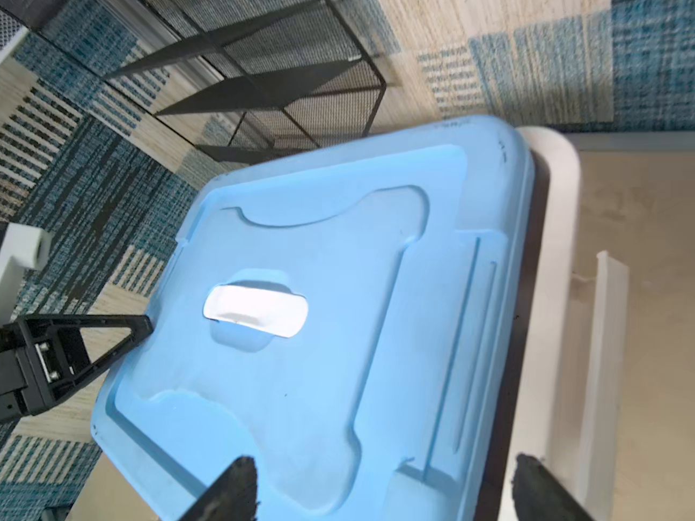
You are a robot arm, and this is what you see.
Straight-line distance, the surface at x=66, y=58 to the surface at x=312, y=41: 37.9 cm.
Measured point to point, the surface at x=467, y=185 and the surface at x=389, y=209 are 4.7 cm apart.
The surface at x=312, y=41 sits 49.1 cm from the camera.
